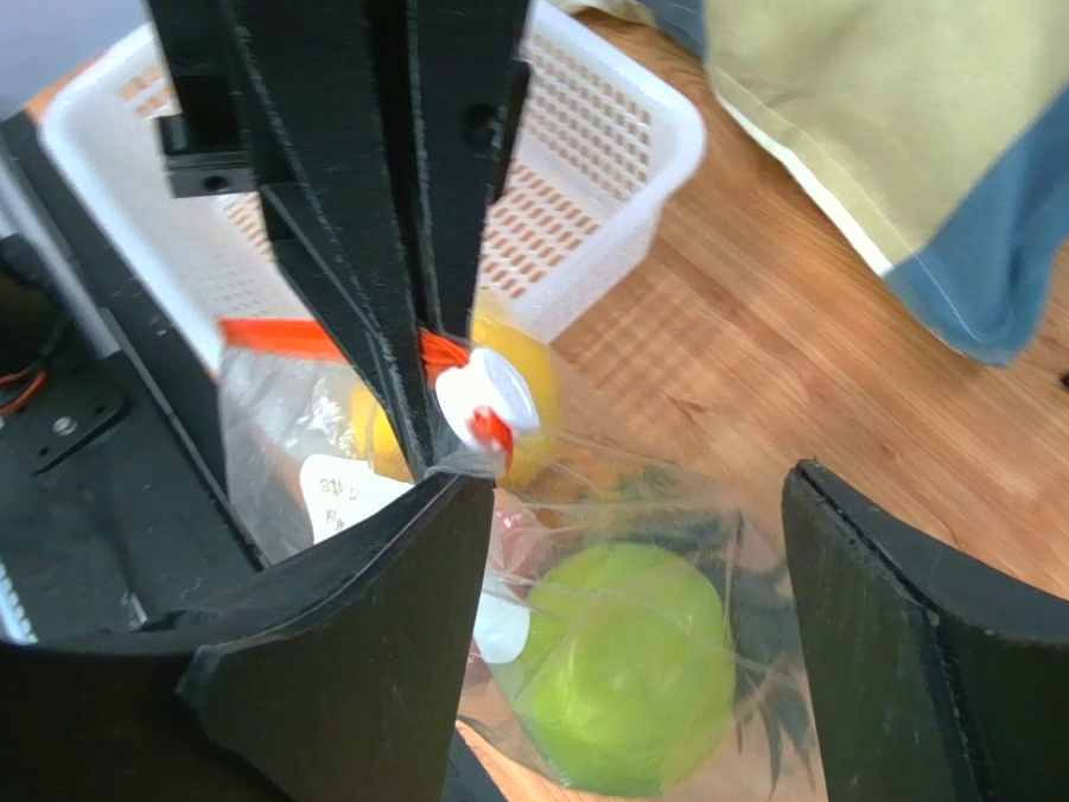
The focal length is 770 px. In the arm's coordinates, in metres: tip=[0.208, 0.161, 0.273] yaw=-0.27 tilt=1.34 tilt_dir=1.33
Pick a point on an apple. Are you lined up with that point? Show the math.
Apple: pixel (627, 664)
Spot straight below the gripper: (695, 648)
Error right in the picture ≈ -0.014 m
Error up in the picture ≈ -0.025 m
Picture right, in the arm's axes = (cos(yaw), sin(yaw)) = (cos(-0.27), sin(-0.27)) = (0.964, -0.267)
Picture up, in the arm's axes = (-sin(yaw), cos(yaw)) = (0.267, 0.964)
Move = error right × picture right + error up × picture up = -0.014 × (0.964, -0.267) + (-0.025) × (0.267, 0.964) = (-0.020, -0.020) m
Goal = tip + move = (0.208, 0.161) + (-0.020, -0.020) = (0.188, 0.141) m
Length of the move = √((-0.020)² + (-0.020)²) = 0.028 m
Lined up (within 0.02 m)? 0.028 ≥ 0.02, so no
